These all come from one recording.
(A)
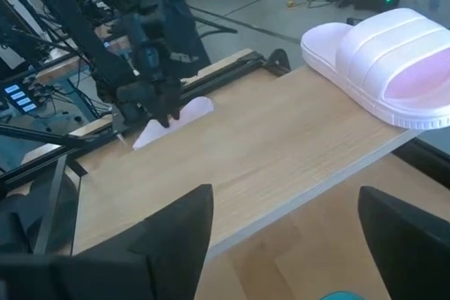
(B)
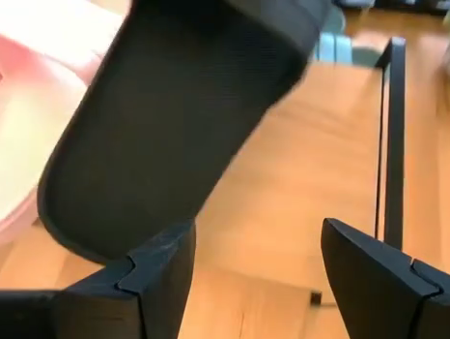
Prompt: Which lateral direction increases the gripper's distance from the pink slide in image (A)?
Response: Left.

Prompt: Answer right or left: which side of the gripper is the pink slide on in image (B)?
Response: Left.

